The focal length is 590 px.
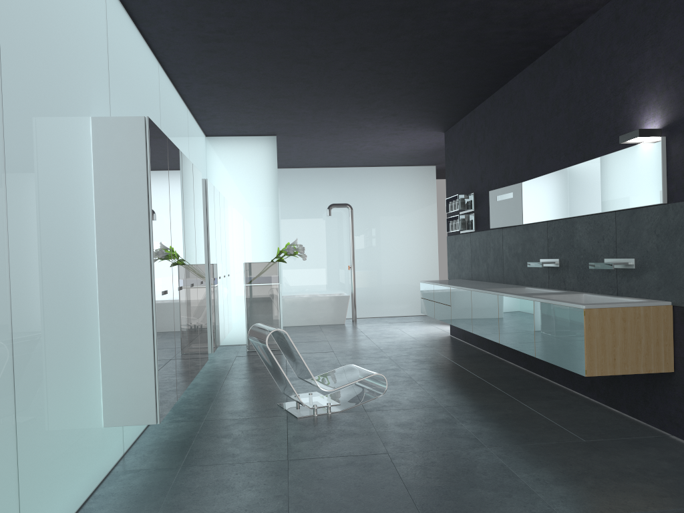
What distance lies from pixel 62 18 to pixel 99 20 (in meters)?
0.83

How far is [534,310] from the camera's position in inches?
218

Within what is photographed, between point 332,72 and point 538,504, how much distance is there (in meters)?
5.46

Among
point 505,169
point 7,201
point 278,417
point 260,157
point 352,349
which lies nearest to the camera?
point 7,201

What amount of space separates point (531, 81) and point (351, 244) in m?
7.35

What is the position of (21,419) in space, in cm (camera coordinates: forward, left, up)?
(295, 160, -75)

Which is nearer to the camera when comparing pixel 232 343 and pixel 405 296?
pixel 232 343

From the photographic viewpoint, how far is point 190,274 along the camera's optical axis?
5896mm

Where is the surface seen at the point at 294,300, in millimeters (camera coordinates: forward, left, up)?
(13470, 1071, -701)

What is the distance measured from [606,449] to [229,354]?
255 inches

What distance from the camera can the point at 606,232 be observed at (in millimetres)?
5578

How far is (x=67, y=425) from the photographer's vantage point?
3552 mm

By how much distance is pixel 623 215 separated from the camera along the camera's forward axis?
17.4 ft

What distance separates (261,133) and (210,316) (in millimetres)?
4306

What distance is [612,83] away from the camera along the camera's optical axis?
17.8 feet

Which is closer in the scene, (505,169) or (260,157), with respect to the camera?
(505,169)

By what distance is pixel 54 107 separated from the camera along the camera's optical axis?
352 cm

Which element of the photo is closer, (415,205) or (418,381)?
(418,381)

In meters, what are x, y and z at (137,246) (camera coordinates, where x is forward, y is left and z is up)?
(4.24, 1.47, 0.17)

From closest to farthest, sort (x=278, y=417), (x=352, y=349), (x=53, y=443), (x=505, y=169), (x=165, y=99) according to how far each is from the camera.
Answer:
(x=53, y=443) < (x=278, y=417) < (x=165, y=99) < (x=505, y=169) < (x=352, y=349)

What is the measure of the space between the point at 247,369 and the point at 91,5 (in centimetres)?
525

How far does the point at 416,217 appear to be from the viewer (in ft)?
48.9

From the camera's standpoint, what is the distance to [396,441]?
4.85 metres
